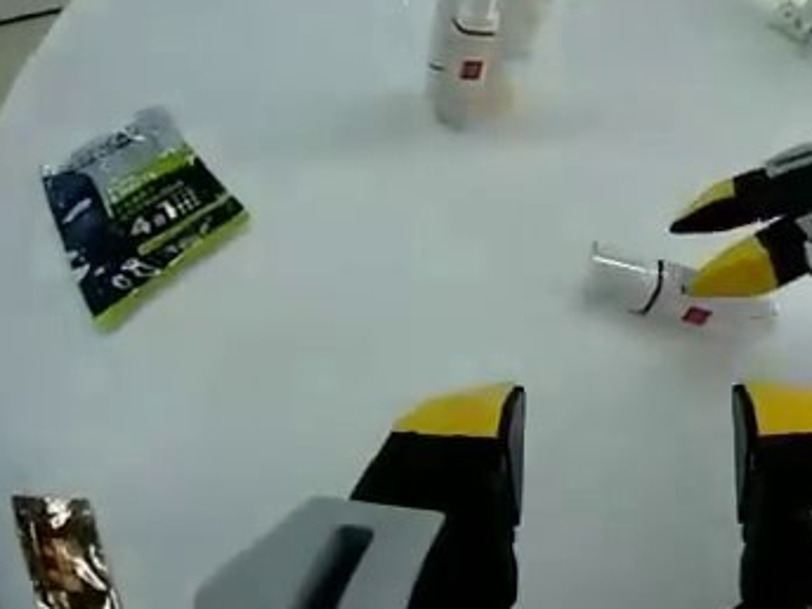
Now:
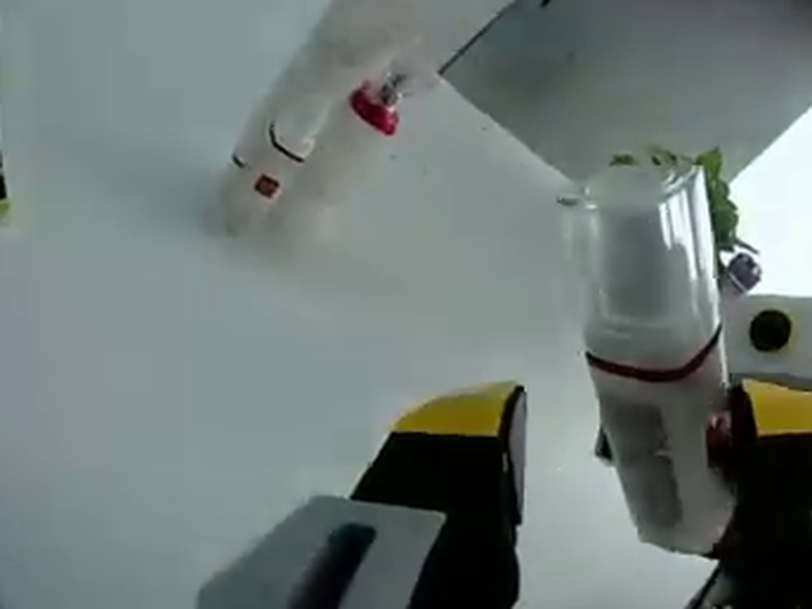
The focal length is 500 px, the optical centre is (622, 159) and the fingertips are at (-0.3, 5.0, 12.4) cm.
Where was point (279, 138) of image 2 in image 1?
[465, 23]
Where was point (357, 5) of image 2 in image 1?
out of view
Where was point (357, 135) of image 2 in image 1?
out of view
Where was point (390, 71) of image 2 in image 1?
out of view
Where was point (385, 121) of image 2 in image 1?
out of view
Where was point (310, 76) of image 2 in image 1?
out of view
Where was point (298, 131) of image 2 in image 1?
[479, 10]
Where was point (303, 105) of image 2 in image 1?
out of view
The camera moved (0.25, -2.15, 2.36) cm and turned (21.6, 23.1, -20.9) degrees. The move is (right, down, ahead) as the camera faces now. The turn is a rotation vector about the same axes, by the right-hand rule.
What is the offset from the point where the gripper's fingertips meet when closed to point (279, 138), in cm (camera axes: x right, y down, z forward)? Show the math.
Match in image 1: (465, 23)
Lens distortion: too large to triangulate
Depth by eye ~ 25.3 cm
Right of the camera ~ -21.0 cm
Down from the camera ~ -1.3 cm
From the fingertips = (right, down, depth) - fingertips = (-21.0, -1.3, 25.3) - (-0.3, 5.0, 12.4) = (-20.7, -6.3, 12.9) cm
Would closing now pinch that exact spot? no
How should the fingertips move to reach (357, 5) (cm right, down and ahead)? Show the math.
Match in image 1: out of view, so can't triangulate
Depth by eye ~ 27.0 cm
Right of the camera ~ -16.6 cm
Down from the camera ~ -9.6 cm
From the fingertips = (right, down, depth) - fingertips = (-16.6, -9.6, 27.0) - (-0.3, 5.0, 12.4) = (-16.3, -14.6, 14.6) cm
Would closing now pinch that exact spot? no
